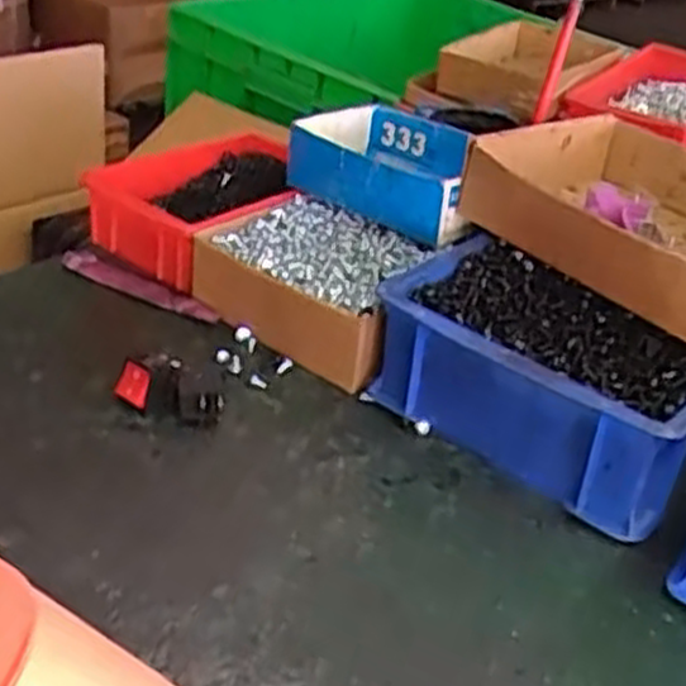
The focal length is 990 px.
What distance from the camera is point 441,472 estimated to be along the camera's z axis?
59.4 centimetres

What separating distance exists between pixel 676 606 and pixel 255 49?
93.0 centimetres

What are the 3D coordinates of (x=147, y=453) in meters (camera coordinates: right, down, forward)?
(-0.113, 0.064, 0.582)

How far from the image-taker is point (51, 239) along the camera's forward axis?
111.9 centimetres

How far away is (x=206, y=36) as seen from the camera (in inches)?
51.70

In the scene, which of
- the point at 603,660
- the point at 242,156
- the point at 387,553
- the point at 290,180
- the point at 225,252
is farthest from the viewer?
the point at 242,156

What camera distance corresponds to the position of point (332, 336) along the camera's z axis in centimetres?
64.5

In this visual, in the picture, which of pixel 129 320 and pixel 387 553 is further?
pixel 129 320

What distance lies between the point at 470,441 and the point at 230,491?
14.9 cm

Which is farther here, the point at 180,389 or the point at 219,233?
the point at 219,233

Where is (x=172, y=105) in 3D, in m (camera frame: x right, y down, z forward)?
(-0.234, -0.327, 1.360)

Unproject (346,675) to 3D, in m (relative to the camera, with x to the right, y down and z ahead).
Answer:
(0.002, 0.152, 0.458)

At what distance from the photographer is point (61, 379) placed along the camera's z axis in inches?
24.69

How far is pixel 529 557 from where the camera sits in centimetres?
53.7

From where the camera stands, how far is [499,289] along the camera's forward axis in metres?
0.649

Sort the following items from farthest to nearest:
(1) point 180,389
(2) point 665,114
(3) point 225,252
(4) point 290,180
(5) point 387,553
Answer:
(2) point 665,114, (4) point 290,180, (3) point 225,252, (1) point 180,389, (5) point 387,553

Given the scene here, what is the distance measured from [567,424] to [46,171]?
782mm

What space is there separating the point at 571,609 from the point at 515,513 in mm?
74

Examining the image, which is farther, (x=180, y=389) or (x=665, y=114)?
(x=665, y=114)

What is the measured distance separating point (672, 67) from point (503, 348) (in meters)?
0.611

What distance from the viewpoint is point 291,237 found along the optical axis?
72.8 cm

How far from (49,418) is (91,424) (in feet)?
0.084

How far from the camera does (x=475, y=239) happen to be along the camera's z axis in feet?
2.266
